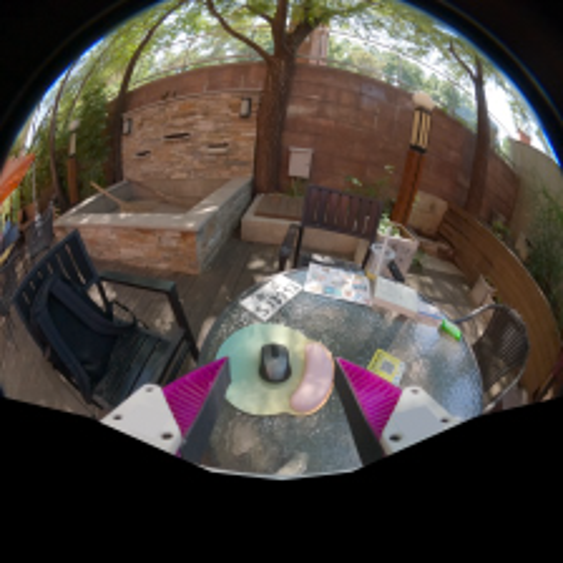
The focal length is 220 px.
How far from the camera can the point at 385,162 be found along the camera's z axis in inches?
111.02

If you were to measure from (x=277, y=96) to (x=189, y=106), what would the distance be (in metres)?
1.36

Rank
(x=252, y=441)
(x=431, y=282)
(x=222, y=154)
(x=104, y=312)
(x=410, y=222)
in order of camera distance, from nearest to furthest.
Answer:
1. (x=252, y=441)
2. (x=104, y=312)
3. (x=431, y=282)
4. (x=222, y=154)
5. (x=410, y=222)

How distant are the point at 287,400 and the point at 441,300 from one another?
232.5cm

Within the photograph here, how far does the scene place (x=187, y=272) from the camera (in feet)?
5.94

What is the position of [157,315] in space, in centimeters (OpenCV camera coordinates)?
(-90.1, 25.0, 139.4)

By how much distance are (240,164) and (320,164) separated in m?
1.22

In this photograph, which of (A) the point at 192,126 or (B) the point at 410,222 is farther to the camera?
(B) the point at 410,222

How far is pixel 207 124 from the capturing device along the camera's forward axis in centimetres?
250.1

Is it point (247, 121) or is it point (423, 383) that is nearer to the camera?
point (423, 383)

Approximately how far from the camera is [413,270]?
235.1cm

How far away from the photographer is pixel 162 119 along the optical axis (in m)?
2.38

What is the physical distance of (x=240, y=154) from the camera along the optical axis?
2809 millimetres

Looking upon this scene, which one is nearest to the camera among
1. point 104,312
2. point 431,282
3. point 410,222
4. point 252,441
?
point 252,441

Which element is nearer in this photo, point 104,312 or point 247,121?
point 104,312

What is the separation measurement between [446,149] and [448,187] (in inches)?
28.06

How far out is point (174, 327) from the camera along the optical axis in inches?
52.74

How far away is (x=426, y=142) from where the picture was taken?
150.9 cm

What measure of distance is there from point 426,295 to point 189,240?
232.6 centimetres

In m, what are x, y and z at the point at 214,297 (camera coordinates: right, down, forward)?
(-0.511, 0.130, 1.627)

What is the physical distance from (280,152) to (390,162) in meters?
1.76

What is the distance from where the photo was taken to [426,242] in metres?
2.72

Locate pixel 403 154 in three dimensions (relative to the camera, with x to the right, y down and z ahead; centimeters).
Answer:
(194.4, -201.9, 267.5)
